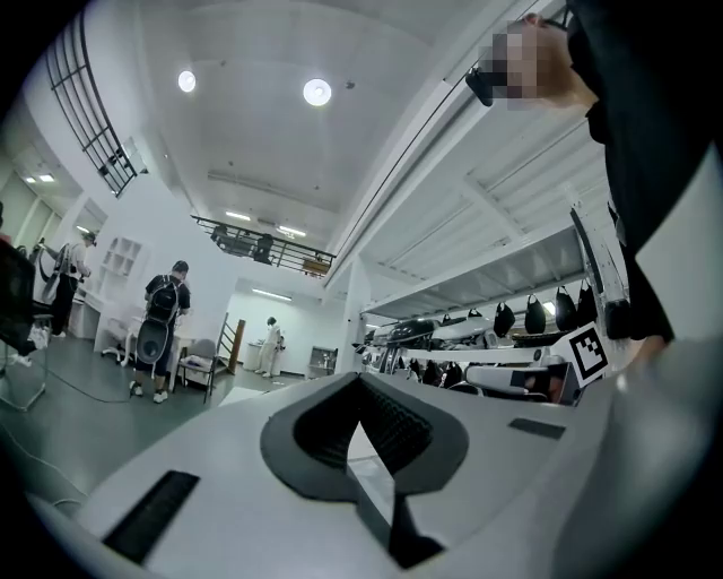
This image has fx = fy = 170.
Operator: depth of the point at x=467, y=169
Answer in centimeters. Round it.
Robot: Its depth is about 99 cm.
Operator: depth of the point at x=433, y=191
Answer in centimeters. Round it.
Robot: Its depth is about 125 cm.
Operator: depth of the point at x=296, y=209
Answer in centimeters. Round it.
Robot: Its depth is about 610 cm.
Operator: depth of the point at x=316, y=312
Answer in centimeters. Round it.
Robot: Its depth is about 556 cm.
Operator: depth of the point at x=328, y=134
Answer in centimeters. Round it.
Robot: Its depth is about 341 cm.
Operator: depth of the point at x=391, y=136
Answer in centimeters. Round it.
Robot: Its depth is about 316 cm.
